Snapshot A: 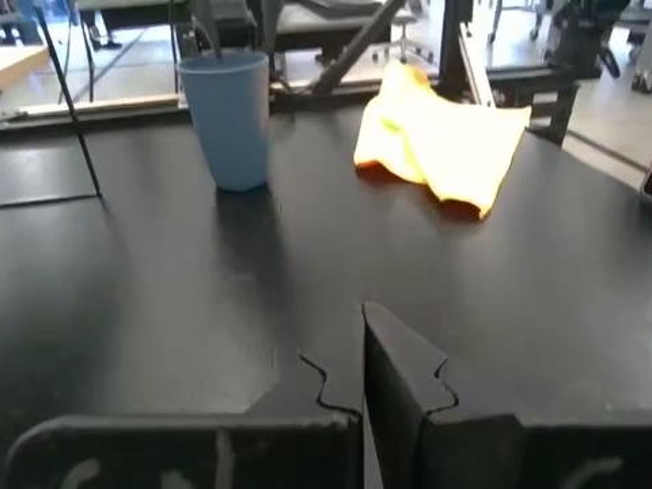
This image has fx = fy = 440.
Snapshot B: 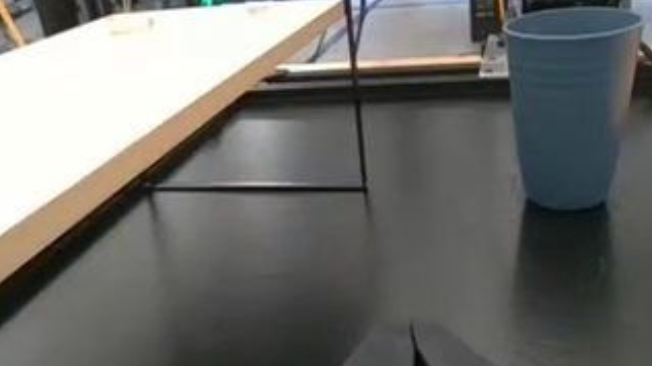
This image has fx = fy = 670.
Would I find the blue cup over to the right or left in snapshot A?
left
